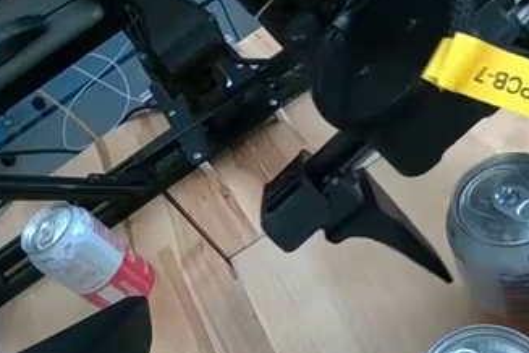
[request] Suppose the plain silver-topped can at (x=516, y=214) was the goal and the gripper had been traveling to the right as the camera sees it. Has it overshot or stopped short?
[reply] Stopped short.
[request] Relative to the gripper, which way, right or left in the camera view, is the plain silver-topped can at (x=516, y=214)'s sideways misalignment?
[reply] Right.
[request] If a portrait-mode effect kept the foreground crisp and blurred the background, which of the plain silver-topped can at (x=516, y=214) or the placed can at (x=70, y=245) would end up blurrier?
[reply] The placed can.
